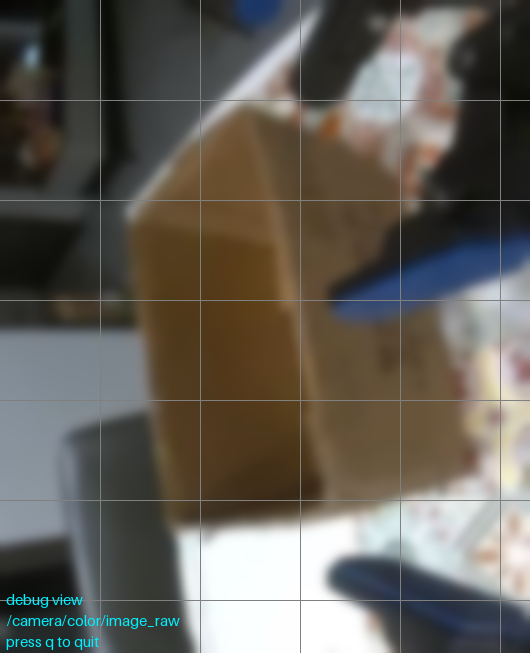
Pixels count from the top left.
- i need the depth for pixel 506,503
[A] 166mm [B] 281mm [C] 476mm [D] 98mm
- [B] 281mm
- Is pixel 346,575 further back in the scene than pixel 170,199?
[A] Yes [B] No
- [B] No
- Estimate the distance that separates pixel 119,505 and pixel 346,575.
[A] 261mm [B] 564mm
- [B] 564mm
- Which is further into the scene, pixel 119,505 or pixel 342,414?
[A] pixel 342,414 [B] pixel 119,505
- [B] pixel 119,505
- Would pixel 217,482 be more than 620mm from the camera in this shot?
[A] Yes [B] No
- [B] No
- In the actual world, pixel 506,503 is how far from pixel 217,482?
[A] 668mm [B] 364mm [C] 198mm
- [C] 198mm
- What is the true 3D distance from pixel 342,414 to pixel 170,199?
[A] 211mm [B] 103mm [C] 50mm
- [A] 211mm
